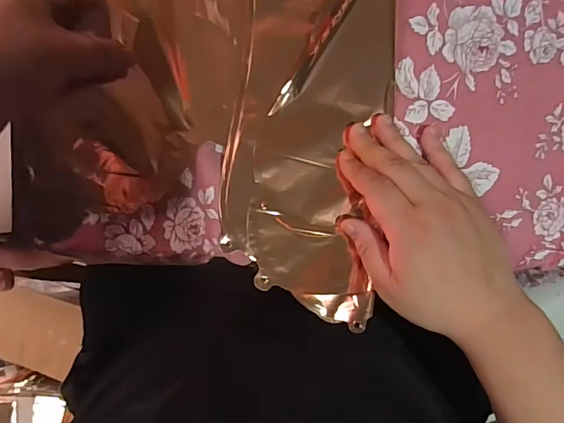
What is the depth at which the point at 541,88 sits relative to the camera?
1.273 ft

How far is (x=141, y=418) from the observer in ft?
0.91

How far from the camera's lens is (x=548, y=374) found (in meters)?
0.30

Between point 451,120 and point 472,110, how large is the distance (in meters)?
0.02

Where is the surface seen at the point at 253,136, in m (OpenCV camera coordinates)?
(-0.023, -0.061, 0.369)

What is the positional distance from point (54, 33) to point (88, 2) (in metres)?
0.05

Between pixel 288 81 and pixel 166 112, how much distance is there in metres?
0.10

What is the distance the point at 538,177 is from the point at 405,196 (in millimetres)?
140

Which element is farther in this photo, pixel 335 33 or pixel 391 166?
pixel 335 33

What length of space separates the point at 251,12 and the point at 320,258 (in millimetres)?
219

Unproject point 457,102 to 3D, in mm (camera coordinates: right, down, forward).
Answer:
(152, -93, 386)

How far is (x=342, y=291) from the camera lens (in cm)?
36.6

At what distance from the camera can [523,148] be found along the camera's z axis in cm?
38.2

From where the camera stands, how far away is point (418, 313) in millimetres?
326

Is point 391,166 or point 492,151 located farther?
point 492,151

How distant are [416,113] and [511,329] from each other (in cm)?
19.0

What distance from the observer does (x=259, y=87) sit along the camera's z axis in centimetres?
37.7

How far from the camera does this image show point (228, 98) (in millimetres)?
375

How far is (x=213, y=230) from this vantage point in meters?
0.36

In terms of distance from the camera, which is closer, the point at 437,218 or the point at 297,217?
the point at 437,218

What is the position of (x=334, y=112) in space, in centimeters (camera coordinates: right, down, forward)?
(4.5, -8.2, 37.6)
